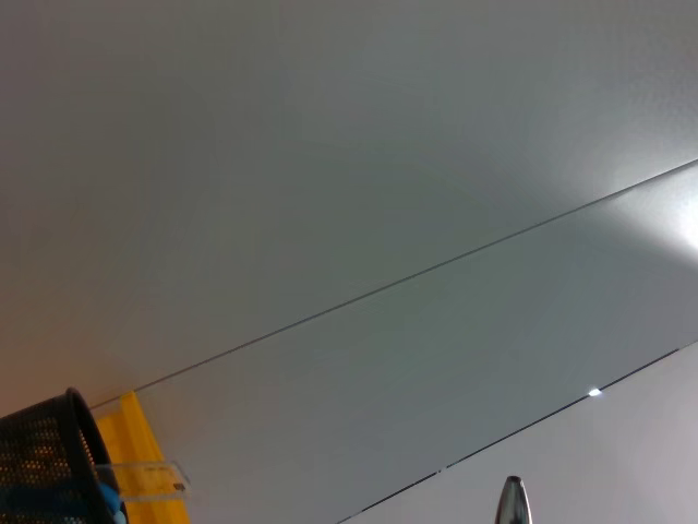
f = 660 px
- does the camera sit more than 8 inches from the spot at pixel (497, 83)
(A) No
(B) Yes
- (B)
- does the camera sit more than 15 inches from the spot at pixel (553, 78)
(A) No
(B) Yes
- (B)
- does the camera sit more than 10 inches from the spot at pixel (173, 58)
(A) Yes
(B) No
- (A)
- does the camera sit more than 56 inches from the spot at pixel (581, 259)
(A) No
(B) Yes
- (A)
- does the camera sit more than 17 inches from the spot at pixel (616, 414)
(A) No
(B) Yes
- (B)
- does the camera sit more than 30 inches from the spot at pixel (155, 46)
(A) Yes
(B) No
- (B)
